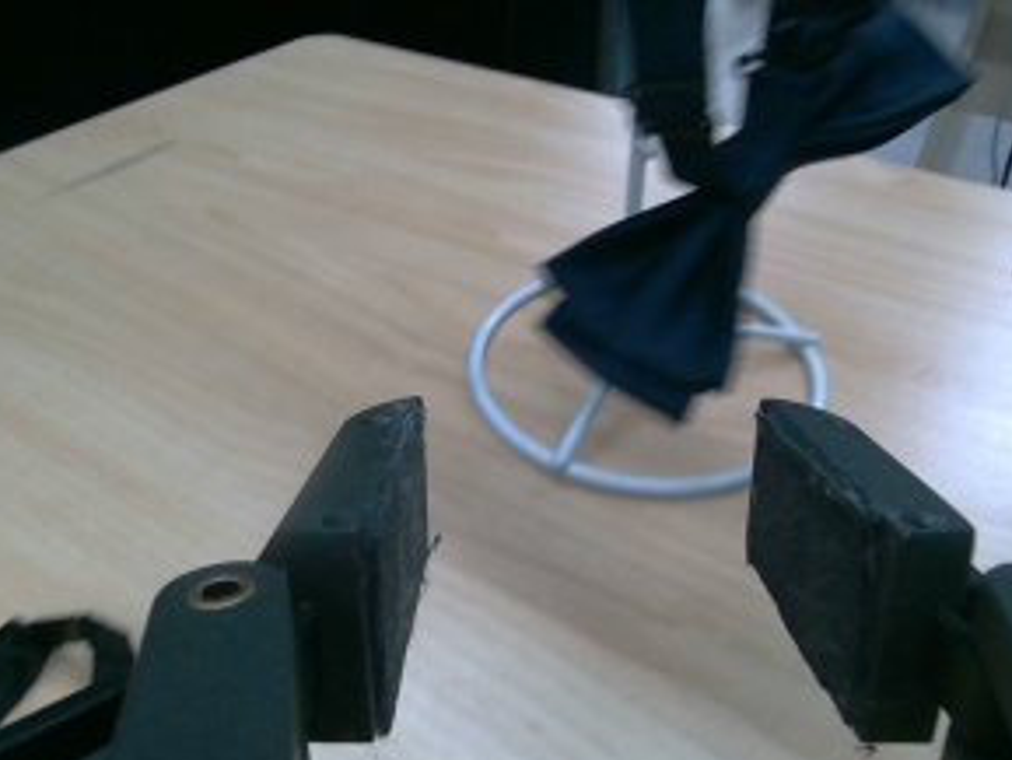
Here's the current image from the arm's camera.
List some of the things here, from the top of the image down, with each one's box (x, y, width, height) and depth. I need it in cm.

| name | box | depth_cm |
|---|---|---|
| dark blue bow tie | [546, 0, 424, 420] | 18.1 |
| white wire stand | [466, 133, 364, 364] | 32.0 |

